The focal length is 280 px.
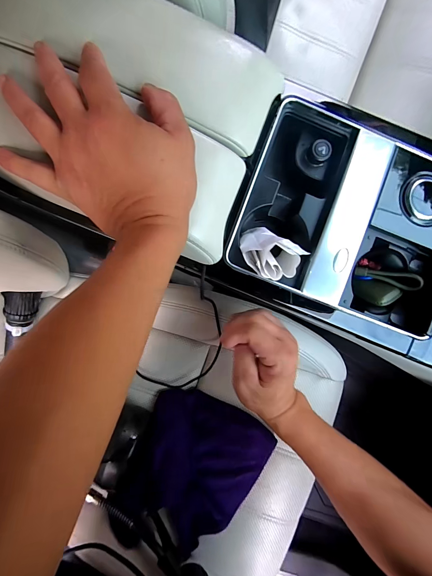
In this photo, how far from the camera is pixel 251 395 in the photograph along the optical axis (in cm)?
31.1

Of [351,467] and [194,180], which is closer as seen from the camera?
[194,180]

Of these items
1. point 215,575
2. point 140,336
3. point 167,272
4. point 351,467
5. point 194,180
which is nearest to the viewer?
point 140,336

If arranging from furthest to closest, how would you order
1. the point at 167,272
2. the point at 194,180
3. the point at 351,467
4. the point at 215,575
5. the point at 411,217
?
1. the point at 215,575
2. the point at 411,217
3. the point at 351,467
4. the point at 194,180
5. the point at 167,272

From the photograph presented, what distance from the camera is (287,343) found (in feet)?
1.027

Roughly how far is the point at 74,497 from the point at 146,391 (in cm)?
35.2

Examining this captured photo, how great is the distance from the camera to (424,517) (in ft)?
0.901

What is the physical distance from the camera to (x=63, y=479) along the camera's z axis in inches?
4.96

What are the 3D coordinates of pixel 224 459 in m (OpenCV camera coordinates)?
(0.013, 0.265, 0.437)

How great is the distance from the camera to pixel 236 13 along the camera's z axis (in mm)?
349

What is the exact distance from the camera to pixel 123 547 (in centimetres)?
44.6

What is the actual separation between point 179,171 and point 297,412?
294mm

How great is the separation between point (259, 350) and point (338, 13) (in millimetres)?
617

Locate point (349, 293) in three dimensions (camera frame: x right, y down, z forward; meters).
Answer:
(0.162, 0.007, 0.343)

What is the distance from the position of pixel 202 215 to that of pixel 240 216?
49 mm

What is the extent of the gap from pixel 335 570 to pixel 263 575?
40.7 cm

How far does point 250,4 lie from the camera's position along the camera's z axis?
1.140 feet

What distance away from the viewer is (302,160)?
0.364 metres

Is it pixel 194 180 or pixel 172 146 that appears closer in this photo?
pixel 172 146

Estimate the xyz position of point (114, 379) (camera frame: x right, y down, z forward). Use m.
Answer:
(-0.058, 0.052, 0.162)

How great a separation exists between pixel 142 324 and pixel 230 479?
372 mm

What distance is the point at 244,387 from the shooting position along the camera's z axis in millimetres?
311

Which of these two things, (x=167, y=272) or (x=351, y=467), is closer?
(x=167, y=272)
